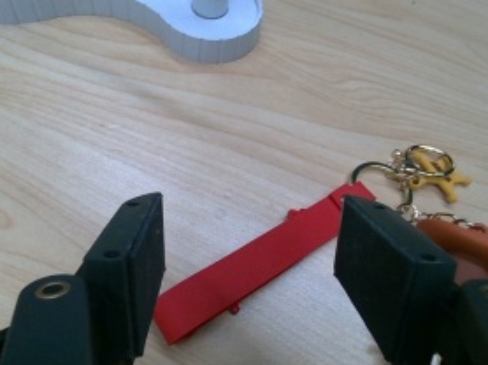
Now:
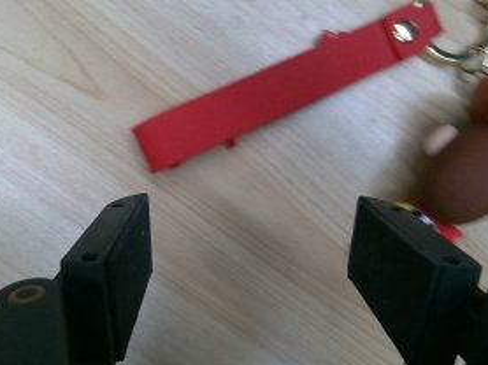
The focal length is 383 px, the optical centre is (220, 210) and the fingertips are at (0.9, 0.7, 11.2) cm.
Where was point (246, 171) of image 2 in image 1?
[251, 334]
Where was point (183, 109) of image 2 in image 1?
[189, 281]
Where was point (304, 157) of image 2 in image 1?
[301, 312]
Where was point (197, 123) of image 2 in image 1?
[204, 292]
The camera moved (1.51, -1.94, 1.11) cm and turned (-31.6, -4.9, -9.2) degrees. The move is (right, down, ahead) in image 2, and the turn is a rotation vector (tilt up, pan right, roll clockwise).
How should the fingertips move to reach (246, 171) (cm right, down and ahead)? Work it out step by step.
Match in image 1: (251, 334)
Lens distortion: small
Without the rotation = (251, 334) rotated by (31.6, 4.9, 9.2) degrees = (281, 124)
Disparity in y = 124 − 171 = -47 px
Pixels from centre = 124 − 210 = -86 px
Depth = (focal length × move down − pixels from centre × move ahead) ÷ disparity = (383 × (-1.94) − (-86) × 1.11) ÷ (-47) = (-743.02 − (-95.46)) ÷ (-47) = -647.56 ÷ (-47) = 13.8 cm
Right of the camera = (x − centre x) × depth ÷ focal length = (246 − 220) × 13.8 ÷ 383 = 0.9 cm
Down from the camera = (y − centre y) × depth ÷ focal length = (171 − 210) × 13.8 ÷ 383 = -1.4 cm
Offset = (right, down, depth) − fingertips = (0.9, -1.4, 13.8) − (0.9, 0.7, 11.2) = (0.0, -2.1, 2.6) cm
Between the fingers? no
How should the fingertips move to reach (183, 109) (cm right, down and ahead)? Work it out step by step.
Match in image 1: (189, 281)
Lens distortion: small
Without the rotation = (189, 281) rotated by (31.6, 4.9, 9.2) degrees = (228, 60)
Disparity in y = 60 − 109 = -49 px
Pixels from centre = 60 − 210 = -150 px
Depth = (focal length × move down − pixels from centre × move ahead) ÷ disparity = (383 × (-1.94) − (-150) × 1.11) ÷ (-49) = (-743.02 − (-166.5)) ÷ (-49) = -576.52 ÷ (-49) = 11.8 cm
Right of the camera = (x − centre x) × depth ÷ focal length = (183 − 220) × 11.8 ÷ 383 = -1.1 cm
Down from the camera = (y − centre y) × depth ÷ focal length = (109 − 210) × 11.8 ÷ 383 = -3.1 cm
Offset = (right, down, depth) − fingertips = (-1.1, -3.1, 11.8) − (0.9, 0.7, 11.2) = (-2.0, -3.8, 0.6) cm
Between the fingers? no
